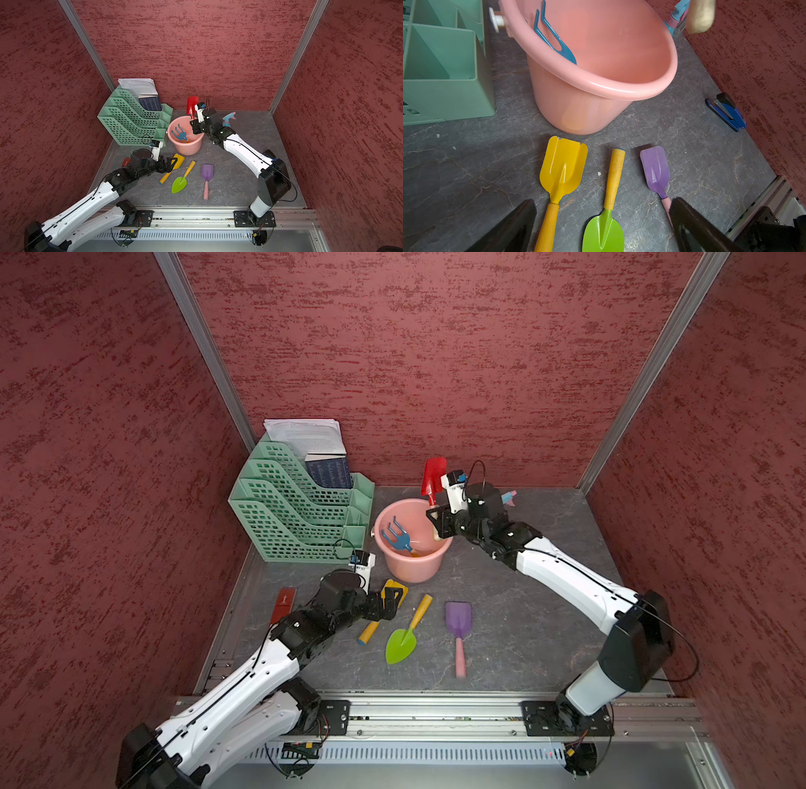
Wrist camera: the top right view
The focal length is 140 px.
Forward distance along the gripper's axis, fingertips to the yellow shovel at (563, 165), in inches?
5.2 inches
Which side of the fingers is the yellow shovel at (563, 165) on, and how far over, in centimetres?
7.0 centimetres left
